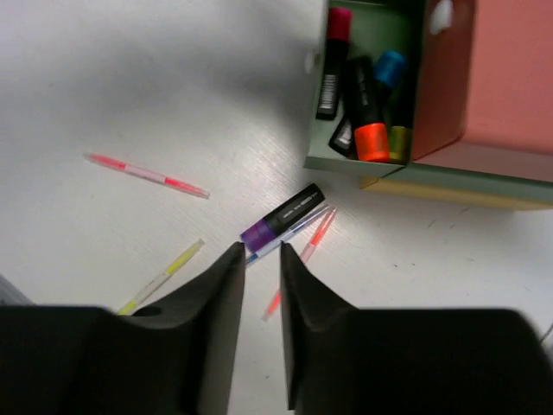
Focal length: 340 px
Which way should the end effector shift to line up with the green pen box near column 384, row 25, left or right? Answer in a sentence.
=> To bring the tool in line with the green pen box near column 384, row 25, nudge it right.
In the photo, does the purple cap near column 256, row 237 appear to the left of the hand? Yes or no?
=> yes
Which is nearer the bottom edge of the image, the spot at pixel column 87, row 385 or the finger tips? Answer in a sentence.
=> The spot at pixel column 87, row 385 is nearer the bottom of the image than the finger tips.
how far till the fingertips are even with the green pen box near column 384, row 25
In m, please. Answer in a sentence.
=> Ignoring sideways offset, the green pen box near column 384, row 25 is ahead of the fingertips along the gripper's pointing direction by 0.278 m.
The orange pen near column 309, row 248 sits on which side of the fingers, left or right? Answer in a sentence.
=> Horizontally, the orange pen near column 309, row 248 is offset from the gripper to the right.
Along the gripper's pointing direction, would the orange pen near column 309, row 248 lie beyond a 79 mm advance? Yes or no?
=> yes
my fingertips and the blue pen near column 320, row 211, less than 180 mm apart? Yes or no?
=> no
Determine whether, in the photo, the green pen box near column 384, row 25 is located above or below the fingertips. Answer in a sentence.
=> The green pen box near column 384, row 25 appears above the fingertips in the photo.
